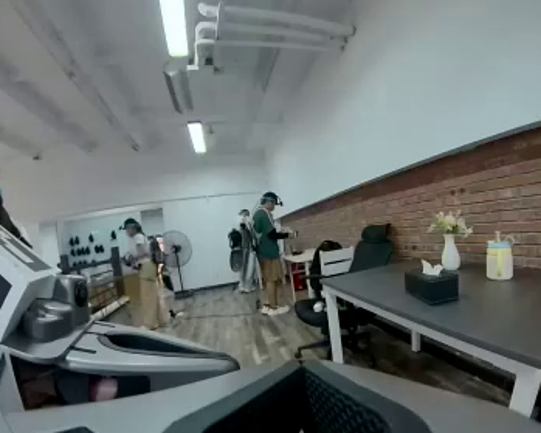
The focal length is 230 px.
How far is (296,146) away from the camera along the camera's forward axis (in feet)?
11.092

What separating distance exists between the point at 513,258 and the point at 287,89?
127.76 inches

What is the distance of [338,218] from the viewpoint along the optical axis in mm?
2642

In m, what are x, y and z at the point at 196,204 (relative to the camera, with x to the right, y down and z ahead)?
(-1.527, -0.265, 4.837)

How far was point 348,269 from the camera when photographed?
211.6 centimetres

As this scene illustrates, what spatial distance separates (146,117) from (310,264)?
364.9 centimetres

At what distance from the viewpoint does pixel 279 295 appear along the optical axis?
3292mm

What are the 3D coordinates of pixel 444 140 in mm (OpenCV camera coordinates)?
(982, -472, 1120)

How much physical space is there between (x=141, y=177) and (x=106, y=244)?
1.542 meters

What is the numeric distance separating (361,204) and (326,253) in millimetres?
611

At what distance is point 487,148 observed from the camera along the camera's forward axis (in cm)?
95.0

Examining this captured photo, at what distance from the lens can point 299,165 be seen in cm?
335.0

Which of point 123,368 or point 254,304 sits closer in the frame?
point 123,368

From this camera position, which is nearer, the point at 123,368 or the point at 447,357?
the point at 123,368

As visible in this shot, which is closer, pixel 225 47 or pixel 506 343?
pixel 506 343

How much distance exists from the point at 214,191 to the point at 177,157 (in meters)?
1.072

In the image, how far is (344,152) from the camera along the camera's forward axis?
219.1 cm

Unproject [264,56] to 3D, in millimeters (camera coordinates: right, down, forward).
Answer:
(-123, -1901, 2584)

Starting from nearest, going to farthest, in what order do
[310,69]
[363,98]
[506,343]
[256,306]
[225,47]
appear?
1. [506,343]
2. [363,98]
3. [225,47]
4. [310,69]
5. [256,306]

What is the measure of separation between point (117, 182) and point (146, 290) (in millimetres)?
2853

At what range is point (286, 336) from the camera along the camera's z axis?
2173 mm

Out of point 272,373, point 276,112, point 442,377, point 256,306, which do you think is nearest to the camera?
point 272,373

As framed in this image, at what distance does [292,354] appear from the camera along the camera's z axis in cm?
179.4
